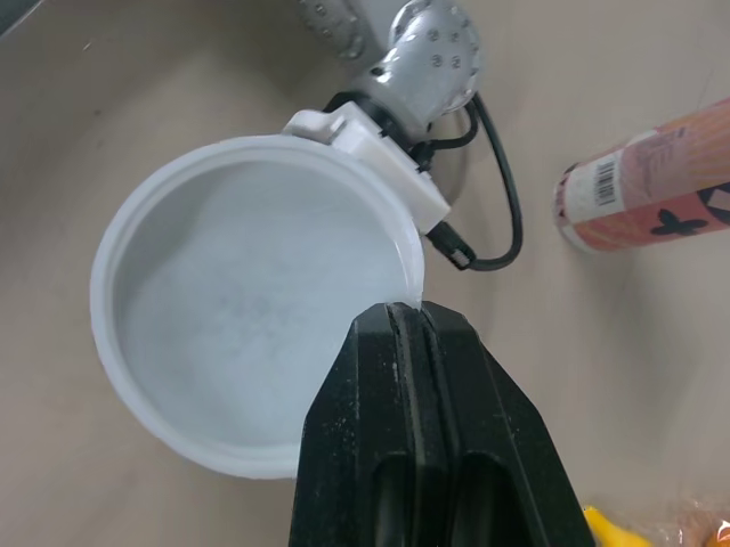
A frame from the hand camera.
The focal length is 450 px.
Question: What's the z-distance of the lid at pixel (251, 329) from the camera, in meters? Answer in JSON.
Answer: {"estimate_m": 0.113}

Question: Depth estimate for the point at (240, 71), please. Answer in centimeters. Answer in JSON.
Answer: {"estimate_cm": 24.5}

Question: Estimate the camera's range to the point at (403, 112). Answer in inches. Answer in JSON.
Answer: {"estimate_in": 7.7}

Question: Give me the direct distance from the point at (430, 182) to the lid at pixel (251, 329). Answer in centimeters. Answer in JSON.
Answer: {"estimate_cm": 9.2}

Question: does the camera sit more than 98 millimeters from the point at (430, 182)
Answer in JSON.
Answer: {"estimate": true}

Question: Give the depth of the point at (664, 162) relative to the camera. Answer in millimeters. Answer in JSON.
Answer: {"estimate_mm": 242}

